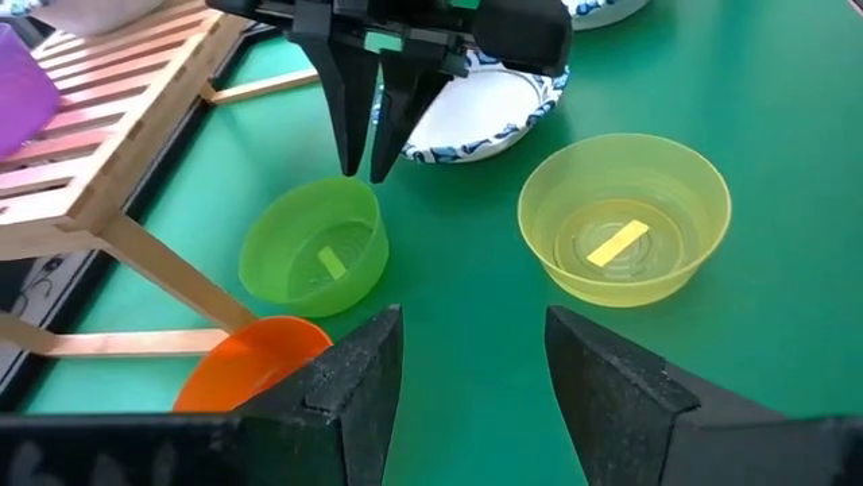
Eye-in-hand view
> How far do I need to slide sideways to line up with the purple bowl at (x=28, y=89) in millimeters? Reply in plain English.
Relative to the jaws, the side-to-side position of the purple bowl at (x=28, y=89) is 264 mm to the left.
> Report fingertip-to-blue patterned plate at (x=492, y=103) range. Measure in millimeters. Reply in plain English.
The distance from the fingertips to the blue patterned plate at (x=492, y=103) is 372 mm.
> Would the gripper have to move left or right to meet the green bowl at (x=316, y=245)? Reply in plain English.
Relative to the gripper, the green bowl at (x=316, y=245) is on the left.
> how far is the green bowl at (x=316, y=245) in front of gripper along the direction its pointing
Measure in millimeters. Reply in plain English.
Measured along the approach axis, the fingertips are short of the green bowl at (x=316, y=245) by 272 mm.
> In the gripper frame, how far must I translate up or down so I'm aligned with the purple bowl at (x=28, y=89) in millimeters? Reply in plain English.
In the tool frame, the up-or-down offset from the tool line to the purple bowl at (x=28, y=89) is 57 mm up.
> How far must I push the gripper forward so the fingertips line up with the purple bowl at (x=28, y=89) in millimeters? Reply in plain English.
Ignoring sideways offset, the purple bowl at (x=28, y=89) is ahead of the fingertips along the approach axis by 190 mm.
